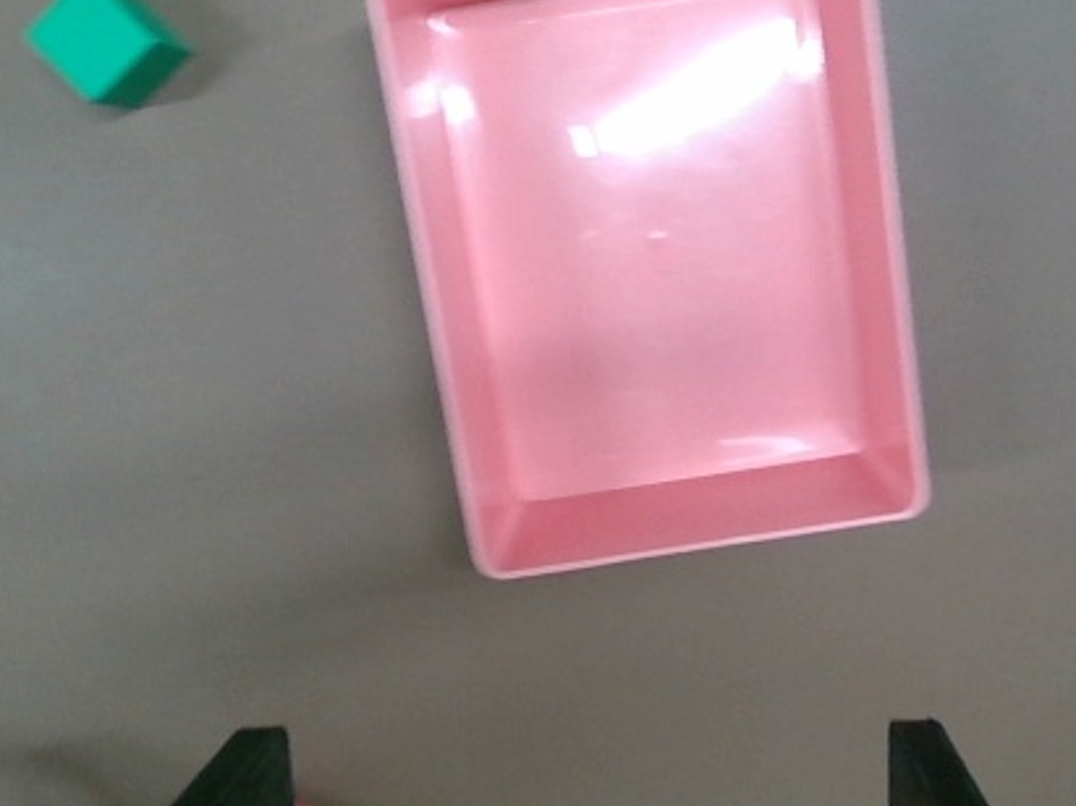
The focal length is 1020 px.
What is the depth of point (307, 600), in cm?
64.7
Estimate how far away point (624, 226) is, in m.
0.607
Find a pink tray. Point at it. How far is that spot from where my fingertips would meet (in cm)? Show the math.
Where the fingertips would meet: pixel (591, 736), depth ≈ 16.4 cm
Pink tray: pixel (637, 100), depth ≈ 59.3 cm
Forward = object depth − fingertip depth = 59.3 − 16.4 = 42.9 cm
Right of the fingertips ≈ -0.1 cm
Down from the fingertips ≈ -21.6 cm
Distance = √(forward² + right² + down²) = √(42.9² + (-0.1)² + (-21.6)²) = 48.0 cm
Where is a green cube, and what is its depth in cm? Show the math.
Location: (103, 37)
Edges: (67, 83), (145, 5)
Apparent size = √((145 − 67)² + (83 − 5)²) = 110 px
True size ≈ 5.9 cm
Depth = focal length × true size ÷ apparent size = 1020 × 5.9 ÷ 110 = 54.7 cm
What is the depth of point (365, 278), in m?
0.610
